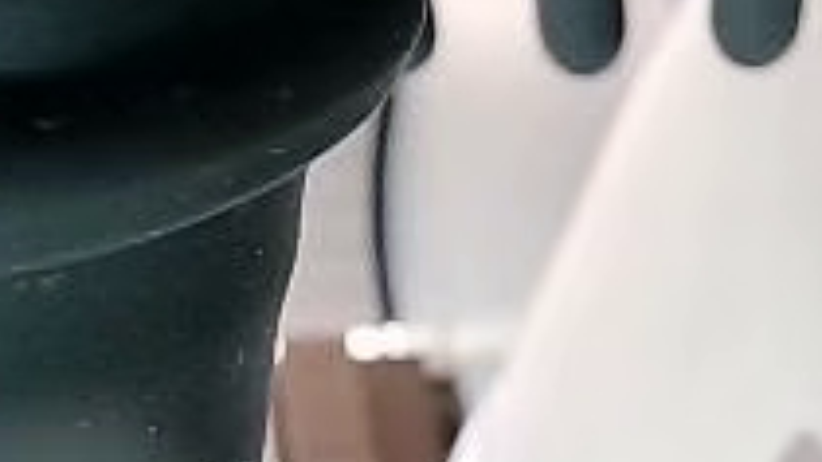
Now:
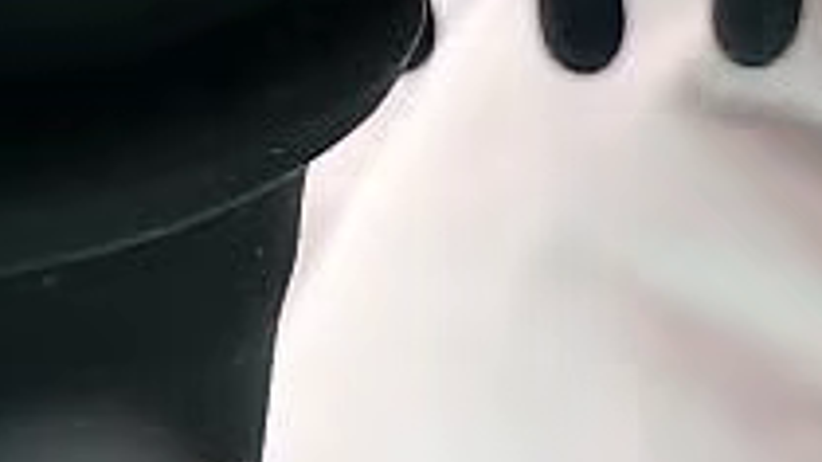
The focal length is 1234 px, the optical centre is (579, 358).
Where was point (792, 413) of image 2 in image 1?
out of view
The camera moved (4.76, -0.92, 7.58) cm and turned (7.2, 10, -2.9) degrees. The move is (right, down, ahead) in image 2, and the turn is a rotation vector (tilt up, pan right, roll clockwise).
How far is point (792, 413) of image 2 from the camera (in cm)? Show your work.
Same point in image 1: out of view, so can't triangulate
Depth by eye ≈ 39.7 cm
